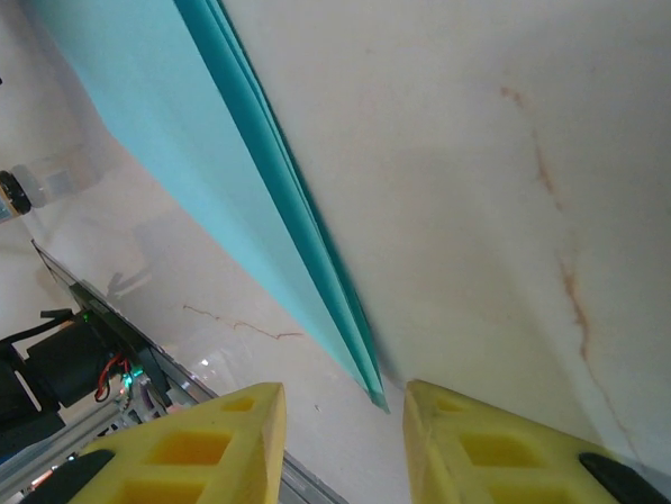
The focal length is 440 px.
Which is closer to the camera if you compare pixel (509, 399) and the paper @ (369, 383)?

Pixel (509, 399)

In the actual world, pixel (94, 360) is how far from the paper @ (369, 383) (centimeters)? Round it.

36 centimeters

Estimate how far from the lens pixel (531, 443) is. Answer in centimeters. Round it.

7 centimeters

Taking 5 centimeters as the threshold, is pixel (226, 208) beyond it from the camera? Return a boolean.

True

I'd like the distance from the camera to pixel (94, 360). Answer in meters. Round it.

0.38 meters

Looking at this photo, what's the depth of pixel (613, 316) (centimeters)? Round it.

5 centimeters

